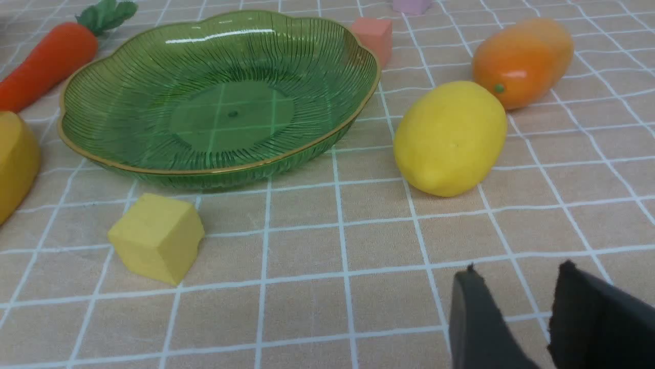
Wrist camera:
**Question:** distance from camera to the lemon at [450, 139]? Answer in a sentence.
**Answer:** Along the camera's viewing axis, the lemon at [450, 139] is 268 millimeters out.

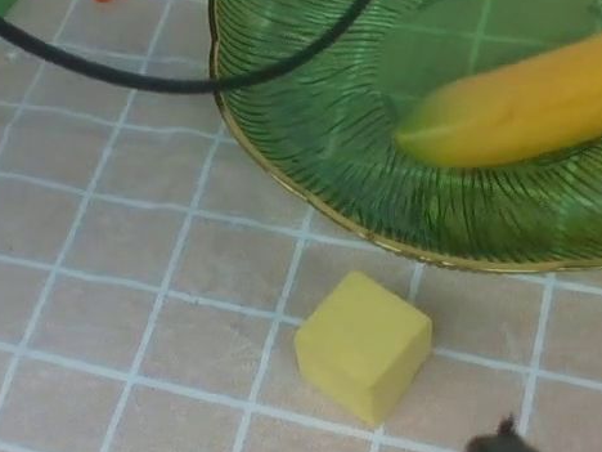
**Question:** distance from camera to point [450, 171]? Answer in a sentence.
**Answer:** Along the camera's viewing axis, point [450, 171] is 490 millimeters out.

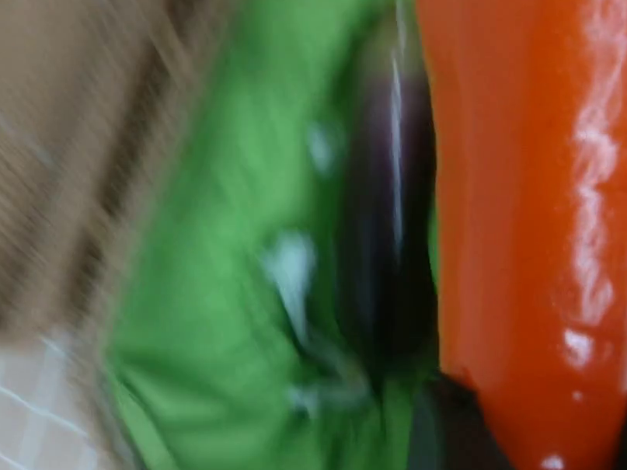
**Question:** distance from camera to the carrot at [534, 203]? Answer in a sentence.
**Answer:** Along the camera's viewing axis, the carrot at [534, 203] is 90 millimeters out.

